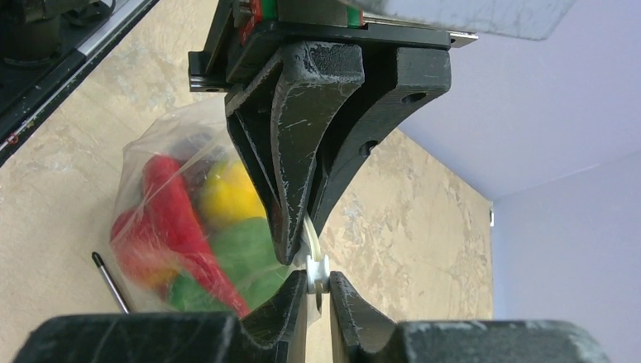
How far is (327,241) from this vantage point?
18.73 inches

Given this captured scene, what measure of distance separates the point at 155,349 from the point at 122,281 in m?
0.337

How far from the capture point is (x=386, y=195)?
58.0 cm

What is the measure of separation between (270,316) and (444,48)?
0.295 feet

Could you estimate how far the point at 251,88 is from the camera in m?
0.129

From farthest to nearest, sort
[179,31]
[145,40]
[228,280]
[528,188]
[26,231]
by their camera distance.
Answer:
[528,188]
[179,31]
[145,40]
[26,231]
[228,280]

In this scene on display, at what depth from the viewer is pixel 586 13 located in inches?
18.52

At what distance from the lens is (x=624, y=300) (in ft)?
1.667

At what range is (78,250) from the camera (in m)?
0.311

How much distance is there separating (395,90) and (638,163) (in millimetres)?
709

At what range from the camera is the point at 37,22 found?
0.984ft

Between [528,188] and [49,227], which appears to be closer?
[49,227]

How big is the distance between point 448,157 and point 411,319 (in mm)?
352

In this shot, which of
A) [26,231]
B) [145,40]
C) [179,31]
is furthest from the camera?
[179,31]

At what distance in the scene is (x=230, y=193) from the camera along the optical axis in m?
0.233

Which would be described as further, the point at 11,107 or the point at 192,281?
the point at 11,107

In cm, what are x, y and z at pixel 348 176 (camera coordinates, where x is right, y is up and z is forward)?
(1.2, 0.2, 15.2)

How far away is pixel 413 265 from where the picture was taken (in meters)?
0.556

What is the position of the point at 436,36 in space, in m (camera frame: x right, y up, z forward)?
(0.034, 0.042, 0.104)

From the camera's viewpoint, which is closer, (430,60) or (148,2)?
(430,60)

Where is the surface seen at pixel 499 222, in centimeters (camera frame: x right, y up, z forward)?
(38.2, -8.6, 75.4)

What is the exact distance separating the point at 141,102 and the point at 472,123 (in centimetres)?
53.9

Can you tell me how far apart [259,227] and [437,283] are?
0.438m
